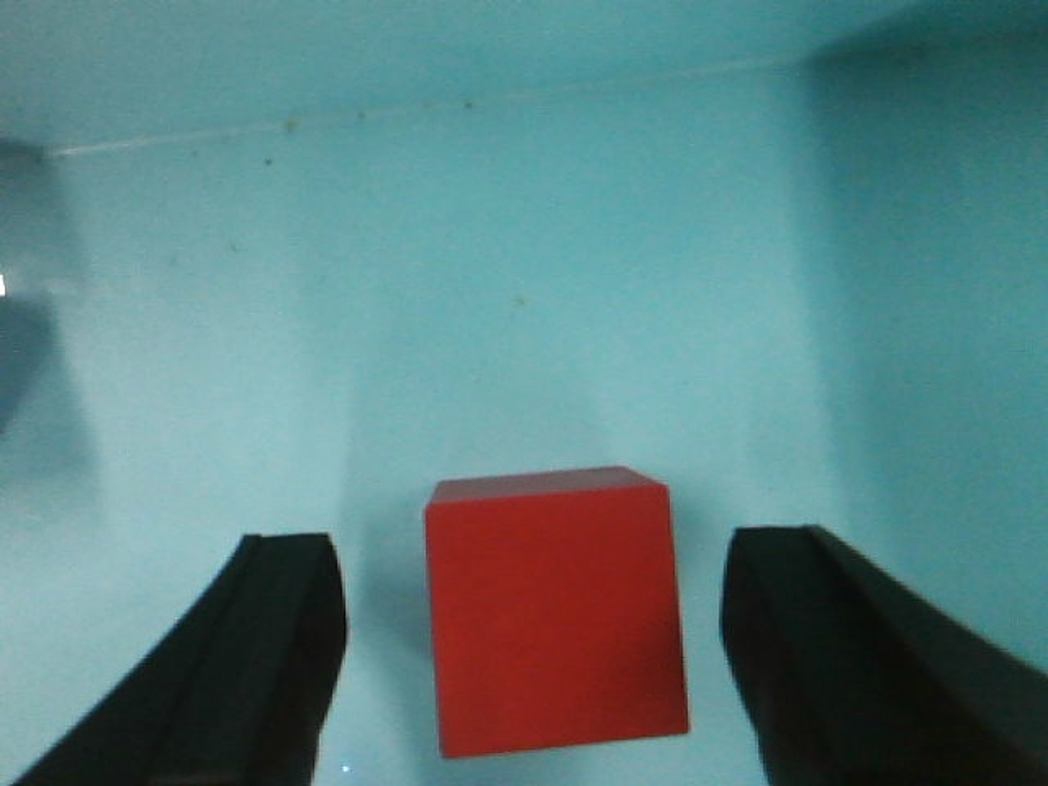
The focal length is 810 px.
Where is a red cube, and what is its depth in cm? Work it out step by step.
Pixel: (559, 650)
Endpoints: (432, 620), (677, 600)
Span in pixels = sqrt((677 - 432)^2 + (620 - 600)^2) = 246 px
Physical span: about 3.7 cm
Distance = focal length * physical span / span in pixels = 810 * 3.7 / 246 = 12.2 cm
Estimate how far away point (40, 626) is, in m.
0.154
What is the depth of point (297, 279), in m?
0.160
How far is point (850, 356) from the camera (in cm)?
16.7
